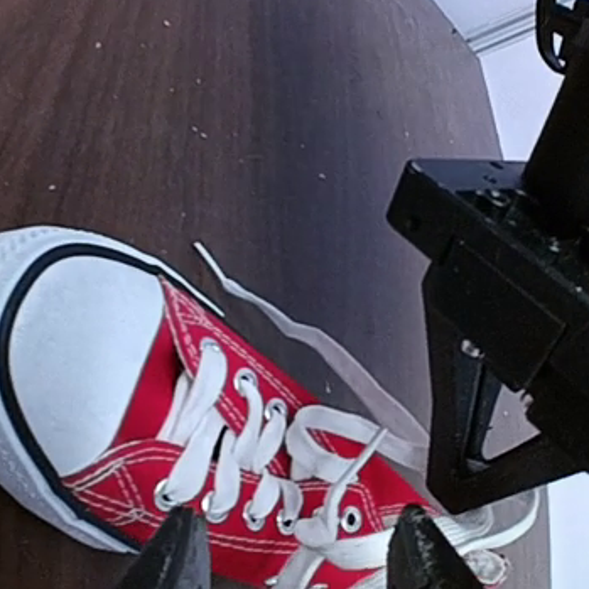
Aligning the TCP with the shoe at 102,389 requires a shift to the left.
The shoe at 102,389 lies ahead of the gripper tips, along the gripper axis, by 4.3 centimetres.
